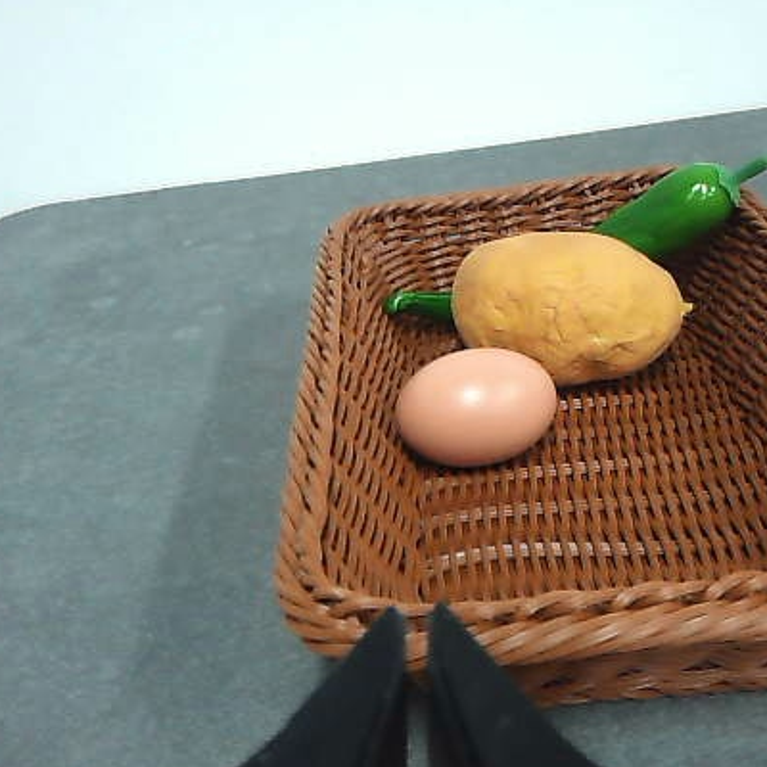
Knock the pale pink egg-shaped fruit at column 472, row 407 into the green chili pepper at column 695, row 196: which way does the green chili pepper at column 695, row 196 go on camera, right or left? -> right
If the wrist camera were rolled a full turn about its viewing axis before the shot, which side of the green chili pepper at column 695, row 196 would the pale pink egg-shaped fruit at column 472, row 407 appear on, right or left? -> left
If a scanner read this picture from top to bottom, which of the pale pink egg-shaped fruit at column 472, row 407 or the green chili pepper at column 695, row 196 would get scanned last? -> the pale pink egg-shaped fruit
